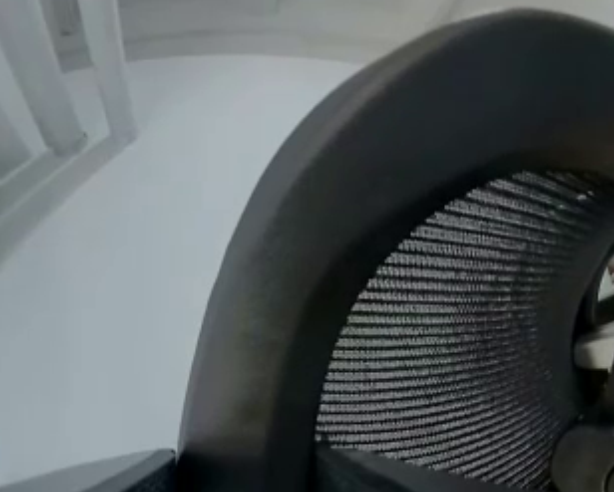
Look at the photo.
Q1. Relative to the spot at pixel column 142, row 234, how far back does the spot at pixel column 198, row 100 sit?
A1. around 33 cm

Q2. need distance the spot at pixel column 122, row 397 to the spot at pixel column 4, row 154
A2. around 96 cm

Q3. Quick check: how far is the spot at pixel column 142, row 234 from the spot at pixel column 40, row 419?
A3. around 61 cm

Q4. Does the spot at pixel column 313, row 46 fall at a range of less than 100 cm from the camera? Answer yes or no.
A4. no

Q5. How far does the spot at pixel column 122, row 397 lie from the point of view of this shot?
A5. around 60 cm

